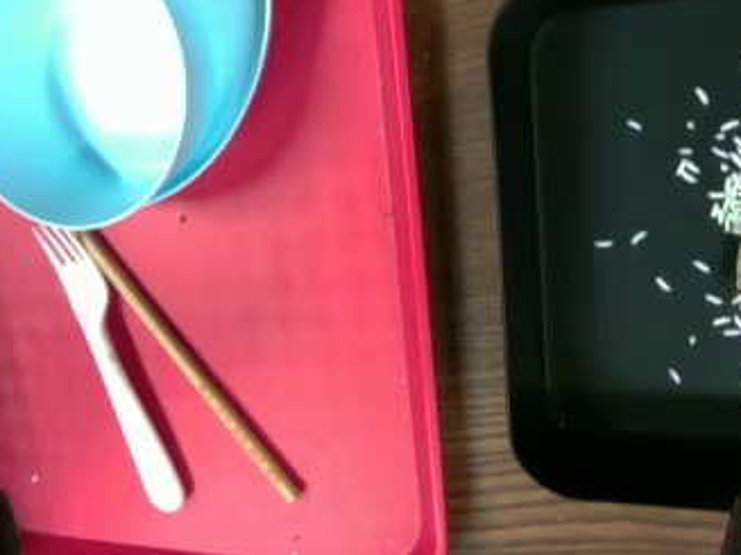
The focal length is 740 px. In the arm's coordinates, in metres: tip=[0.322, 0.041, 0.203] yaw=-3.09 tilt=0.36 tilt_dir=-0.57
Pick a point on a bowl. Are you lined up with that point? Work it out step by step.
Bowl: at (55, 39)
Spot straight below the gripper: (525, 239)
Error right in the picture ≈ -0.215 m
Error up in the picture ≈ 0.078 m
Picture right, in the arm's axes = (cos(yaw), sin(yaw)) = (cos(-3.09), sin(-3.09)) = (-0.999, -0.052)
Picture up, in the arm's axes = (-sin(yaw), cos(yaw)) = (0.052, -0.999)
Move = error right * picture right + error up * picture up = -0.215 * (-0.999, -0.052) + 0.078 * (0.052, -0.999) = (0.219, -0.067) m
Target = tip + move = (0.322, 0.041) + (0.219, -0.067) = (0.541, -0.026) m
Length of the move = sqrt(0.219^2 + (-0.067)^2) = 0.229 m
Lined up (within 0.02 m)? 0.229 >= 0.02, so no
